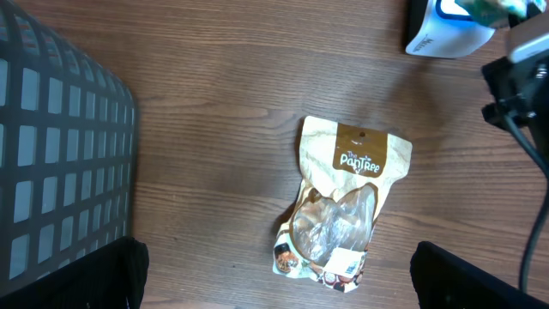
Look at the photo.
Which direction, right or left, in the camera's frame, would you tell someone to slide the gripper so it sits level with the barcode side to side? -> right
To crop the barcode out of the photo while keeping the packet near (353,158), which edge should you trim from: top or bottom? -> bottom
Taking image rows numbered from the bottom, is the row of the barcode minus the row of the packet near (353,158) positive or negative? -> negative
